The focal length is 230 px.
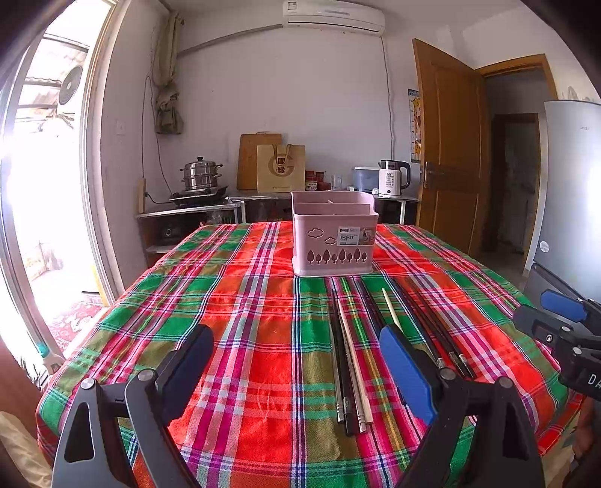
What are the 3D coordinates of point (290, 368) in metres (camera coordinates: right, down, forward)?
(-0.007, 0.106, 0.217)

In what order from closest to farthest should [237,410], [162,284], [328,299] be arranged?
1. [237,410]
2. [328,299]
3. [162,284]

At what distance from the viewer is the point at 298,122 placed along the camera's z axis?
150.1 cm

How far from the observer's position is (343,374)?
0.203 metres

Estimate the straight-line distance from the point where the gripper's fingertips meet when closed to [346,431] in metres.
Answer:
0.108

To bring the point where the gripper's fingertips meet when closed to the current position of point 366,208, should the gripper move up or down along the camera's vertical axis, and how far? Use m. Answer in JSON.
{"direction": "up", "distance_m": 0.135}

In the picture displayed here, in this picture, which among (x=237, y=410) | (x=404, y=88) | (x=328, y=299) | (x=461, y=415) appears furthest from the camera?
(x=404, y=88)

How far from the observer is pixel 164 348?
0.227m

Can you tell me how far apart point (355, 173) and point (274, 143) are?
2.036 ft

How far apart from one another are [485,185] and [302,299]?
197.7cm

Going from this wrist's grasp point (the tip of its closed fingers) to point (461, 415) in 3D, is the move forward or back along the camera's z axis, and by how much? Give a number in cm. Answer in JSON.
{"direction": "back", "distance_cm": 8.4}

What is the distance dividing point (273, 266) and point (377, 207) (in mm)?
1470

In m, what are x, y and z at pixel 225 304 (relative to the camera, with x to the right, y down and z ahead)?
(-0.104, 0.060, 0.318)

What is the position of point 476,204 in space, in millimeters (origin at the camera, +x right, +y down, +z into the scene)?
(1434, -471, 1401)

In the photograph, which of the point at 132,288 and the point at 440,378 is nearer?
the point at 440,378

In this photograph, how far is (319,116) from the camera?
1486mm

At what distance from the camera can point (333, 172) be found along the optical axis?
5.406ft

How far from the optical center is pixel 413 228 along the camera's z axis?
2.317ft

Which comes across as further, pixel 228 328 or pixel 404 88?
pixel 404 88

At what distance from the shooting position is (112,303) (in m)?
1.118

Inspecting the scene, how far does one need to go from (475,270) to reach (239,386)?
0.495 metres

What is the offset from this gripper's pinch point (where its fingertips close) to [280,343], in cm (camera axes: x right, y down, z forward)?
(-2.0, 5.7, 12.1)

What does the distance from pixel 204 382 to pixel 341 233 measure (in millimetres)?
299

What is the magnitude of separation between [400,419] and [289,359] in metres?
0.129

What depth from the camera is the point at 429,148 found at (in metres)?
1.183

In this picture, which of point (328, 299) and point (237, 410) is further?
point (328, 299)

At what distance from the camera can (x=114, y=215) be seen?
1.010 metres
